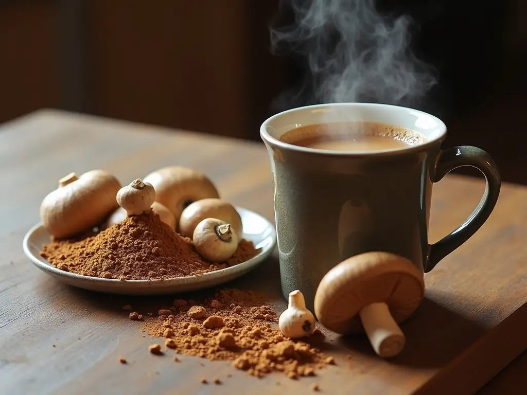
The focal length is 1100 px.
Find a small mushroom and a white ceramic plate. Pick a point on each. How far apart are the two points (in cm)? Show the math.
Small mushroom: at (370, 298), depth ≈ 55.2 cm
White ceramic plate: at (158, 287), depth ≈ 59.7 cm
Gap in the image plane ≈ 11.1 cm
Depth gap = 59.7 − 55.2 = 4.5 cm
Distance = √(gap in the image plane² + depth gap²) = √(11.1² + 4.5²) = 12.0 cm
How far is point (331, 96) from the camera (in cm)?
68.9
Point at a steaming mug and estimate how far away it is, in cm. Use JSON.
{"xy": [363, 193], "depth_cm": 56.3}
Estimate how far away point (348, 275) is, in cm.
54.5
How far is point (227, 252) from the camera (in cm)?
63.6
